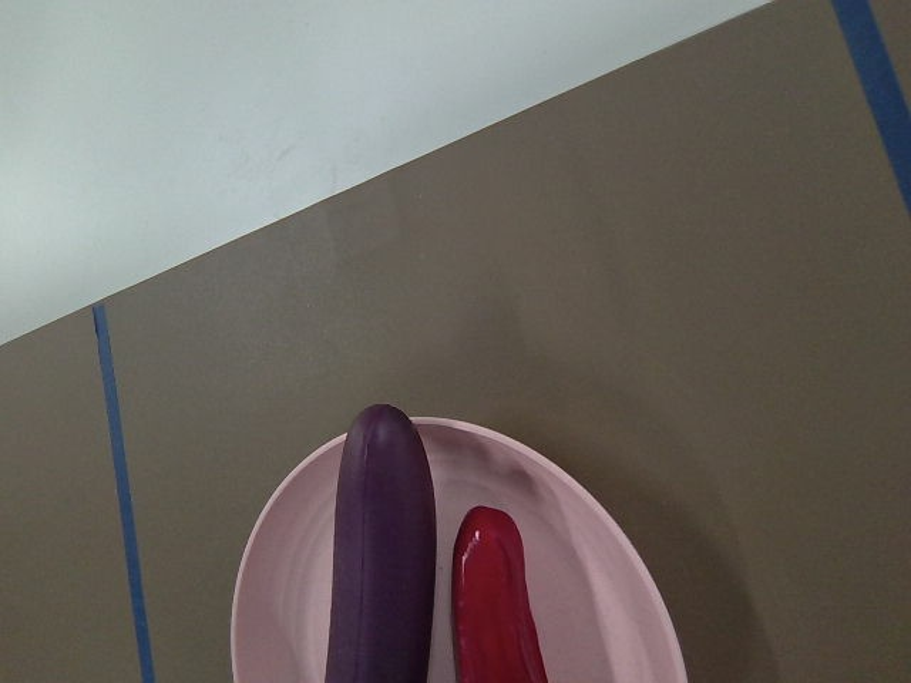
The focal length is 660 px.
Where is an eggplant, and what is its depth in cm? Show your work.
Location: (385, 551)
Opposite edges: (333, 542), (434, 548)
Size in the image = √((434 - 333)² + (548 - 542)²) = 101 px
Real size ≈ 3.9 cm
Distance from the camera = focal length × real size / size in the image = 660 × 3.9 / 101 = 25.5 cm
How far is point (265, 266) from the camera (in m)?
0.34
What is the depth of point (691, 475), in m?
0.25
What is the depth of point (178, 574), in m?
0.36
